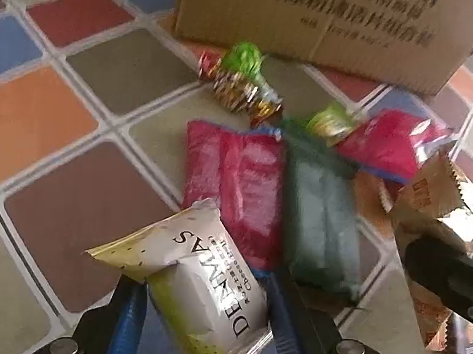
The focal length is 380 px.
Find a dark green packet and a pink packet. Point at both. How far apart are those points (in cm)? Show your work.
Dark green packet: at (321, 254), depth ≈ 15.7 cm
Pink packet: at (233, 168), depth ≈ 17.6 cm
Gap in the image plane ≈ 5.3 cm
Depth gap = 17.6 - 15.7 = 1.9 cm
Straight-line distance = √(gap in the image plane² + depth gap²) = √(5.3² + 1.9²) = 5.6 cm
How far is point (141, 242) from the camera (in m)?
0.11
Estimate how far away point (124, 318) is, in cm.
9.4
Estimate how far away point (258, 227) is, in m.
0.16
